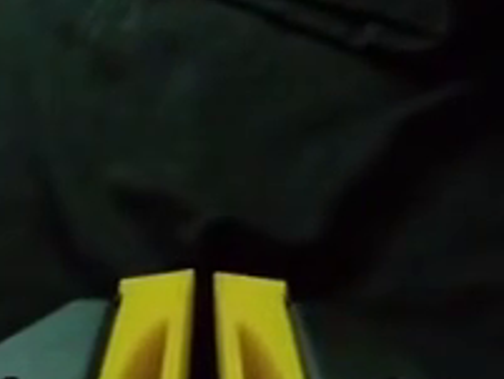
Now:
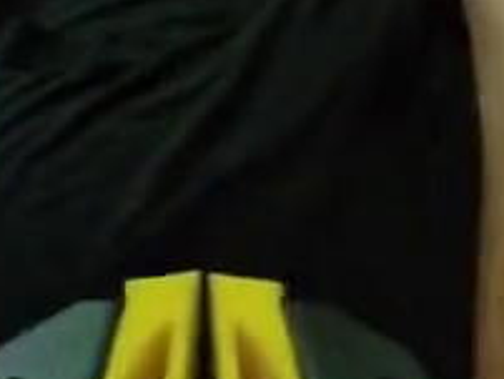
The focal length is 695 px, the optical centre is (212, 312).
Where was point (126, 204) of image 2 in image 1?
out of view
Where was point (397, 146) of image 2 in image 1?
out of view
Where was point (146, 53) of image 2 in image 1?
out of view
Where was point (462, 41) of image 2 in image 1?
out of view
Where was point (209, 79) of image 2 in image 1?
out of view
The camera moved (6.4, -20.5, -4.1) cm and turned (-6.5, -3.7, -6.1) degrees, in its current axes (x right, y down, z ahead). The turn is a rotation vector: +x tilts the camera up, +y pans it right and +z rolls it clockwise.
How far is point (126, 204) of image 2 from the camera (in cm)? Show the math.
Match in image 1: out of view, so can't triangulate
Depth by eye ≈ 34.6 cm
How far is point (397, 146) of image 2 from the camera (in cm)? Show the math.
Match in image 1: out of view, so can't triangulate
Depth by eye ≈ 29.7 cm
